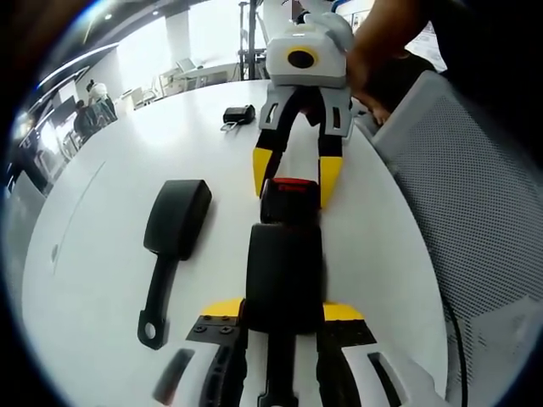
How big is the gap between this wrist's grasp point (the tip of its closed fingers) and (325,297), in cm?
3.4

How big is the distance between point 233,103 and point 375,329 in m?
0.467

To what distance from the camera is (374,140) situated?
0.849ft

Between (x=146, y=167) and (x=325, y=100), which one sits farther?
(x=146, y=167)

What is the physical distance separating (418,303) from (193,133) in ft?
1.286

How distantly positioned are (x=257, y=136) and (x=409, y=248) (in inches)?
9.82

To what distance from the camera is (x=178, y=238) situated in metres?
0.128

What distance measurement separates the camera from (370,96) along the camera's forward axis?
627 millimetres

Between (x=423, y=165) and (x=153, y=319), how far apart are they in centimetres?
34.7

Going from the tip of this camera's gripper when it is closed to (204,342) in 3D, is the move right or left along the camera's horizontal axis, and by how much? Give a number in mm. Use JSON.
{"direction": "left", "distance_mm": 35}

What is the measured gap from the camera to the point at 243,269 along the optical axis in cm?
13.8

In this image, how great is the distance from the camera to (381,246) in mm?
150

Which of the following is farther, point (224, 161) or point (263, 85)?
point (263, 85)

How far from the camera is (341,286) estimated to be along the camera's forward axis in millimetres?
130

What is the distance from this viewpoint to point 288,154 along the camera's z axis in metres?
0.223

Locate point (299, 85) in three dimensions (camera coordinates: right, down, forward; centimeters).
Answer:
(2.1, -13.8, 15.2)

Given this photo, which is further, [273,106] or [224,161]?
[224,161]

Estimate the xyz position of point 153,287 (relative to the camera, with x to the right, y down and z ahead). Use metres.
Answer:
(-0.107, 0.061, 0.115)

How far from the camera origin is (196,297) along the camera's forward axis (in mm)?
122

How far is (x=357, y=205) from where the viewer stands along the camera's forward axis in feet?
0.580

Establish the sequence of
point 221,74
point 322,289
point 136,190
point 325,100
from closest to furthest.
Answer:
1. point 322,289
2. point 325,100
3. point 136,190
4. point 221,74

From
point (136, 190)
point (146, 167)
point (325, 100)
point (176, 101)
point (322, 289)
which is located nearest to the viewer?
point (322, 289)

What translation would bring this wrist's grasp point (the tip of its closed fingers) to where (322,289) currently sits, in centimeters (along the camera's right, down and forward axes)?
(3.0, -0.1, 1.4)

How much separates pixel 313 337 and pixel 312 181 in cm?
12.8

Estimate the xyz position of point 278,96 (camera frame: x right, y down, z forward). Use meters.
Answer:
(-0.001, -0.130, 0.163)

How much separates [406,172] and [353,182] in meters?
0.103

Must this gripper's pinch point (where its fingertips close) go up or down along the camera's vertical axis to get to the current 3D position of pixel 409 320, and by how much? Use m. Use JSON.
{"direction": "down", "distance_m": 0.033}
